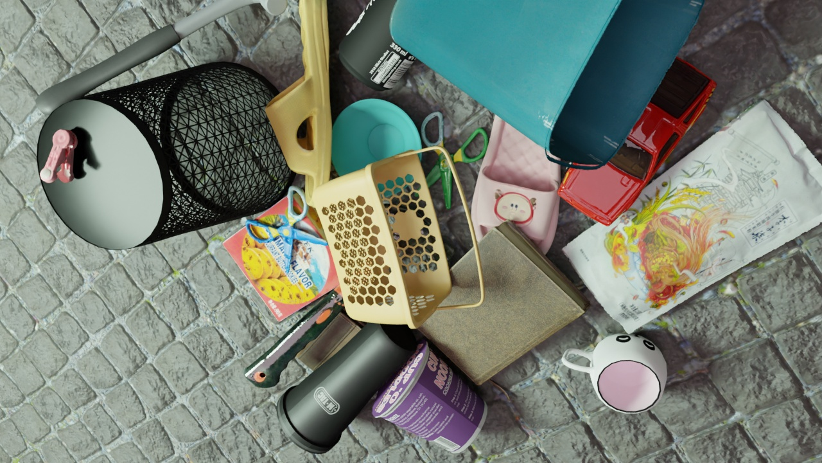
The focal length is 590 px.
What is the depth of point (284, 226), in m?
0.793
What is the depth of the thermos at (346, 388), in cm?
82.7
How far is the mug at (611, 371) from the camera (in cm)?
72.7
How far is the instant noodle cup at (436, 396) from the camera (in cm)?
81.4
